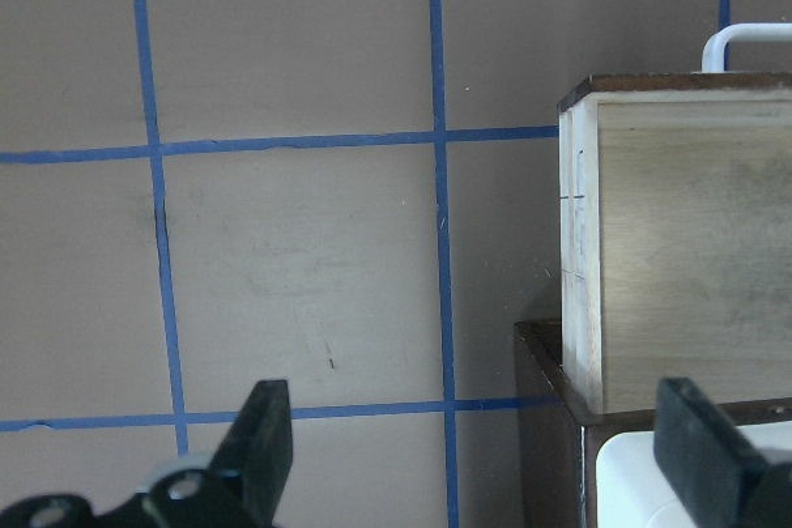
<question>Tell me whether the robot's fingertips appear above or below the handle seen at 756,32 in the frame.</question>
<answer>Below.</answer>
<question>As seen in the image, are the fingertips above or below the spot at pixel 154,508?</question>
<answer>Above.</answer>
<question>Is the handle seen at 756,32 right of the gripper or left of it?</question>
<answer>Right.</answer>
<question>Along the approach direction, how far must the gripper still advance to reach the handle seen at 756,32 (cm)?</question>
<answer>23.6 cm.</answer>
